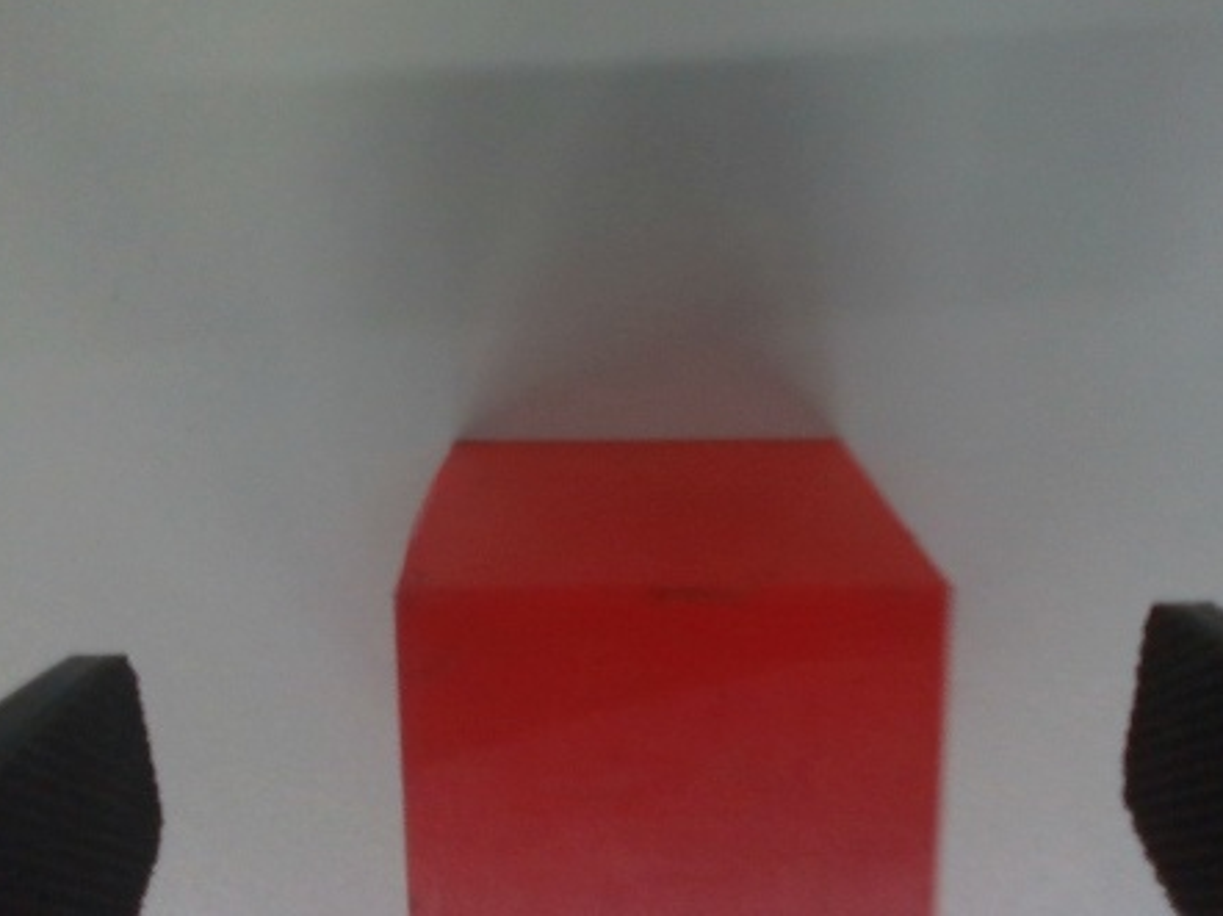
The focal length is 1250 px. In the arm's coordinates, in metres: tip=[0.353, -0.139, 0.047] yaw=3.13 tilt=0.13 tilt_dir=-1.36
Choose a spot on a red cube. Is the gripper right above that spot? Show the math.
Red cube: pixel (665, 668)
Going straight down, the gripper lands at: (636, 725)
Offset right in the image ≈ 0.003 m
Offset up in the image ≈ 0.009 m
Image right, in the arm's axes = (cos(yaw), sin(yaw)) = (cos(3.13), sin(3.13)) = (-1.000, 0.012)
Image up, in the arm's axes = (-sin(yaw), cos(yaw)) = (-0.012, -1.000)
Move = offset right × image right + offset up × image up = 0.003 × (-1.000, 0.012) + 0.009 × (-0.012, -1.000) = (-0.003, -0.009) m
Target = tip + move = (0.353, -0.139) + (-0.003, -0.009) = (0.350, -0.148) m
Distance to move = √((-0.003)² + (-0.009)²) = 0.009 m
Lined up (within 0.02 m)? 0.009 < 0.02, so yes
